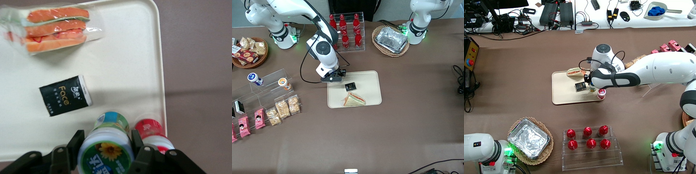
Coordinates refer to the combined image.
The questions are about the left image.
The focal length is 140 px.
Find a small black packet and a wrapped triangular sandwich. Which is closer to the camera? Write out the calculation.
Small black packet: at (64, 95), depth ≈ 23.4 cm
Wrapped triangular sandwich: at (54, 27), depth ≈ 17.1 cm
Depths: 17.1 < 23.4
Answer: wrapped triangular sandwich
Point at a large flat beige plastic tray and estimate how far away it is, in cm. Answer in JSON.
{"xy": [123, 64], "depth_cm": 24.5}
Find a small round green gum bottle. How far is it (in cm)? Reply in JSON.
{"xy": [105, 148], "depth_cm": 12.3}
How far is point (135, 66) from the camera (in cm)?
24.4
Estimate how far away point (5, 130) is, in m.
0.283
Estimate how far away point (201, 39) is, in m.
0.230
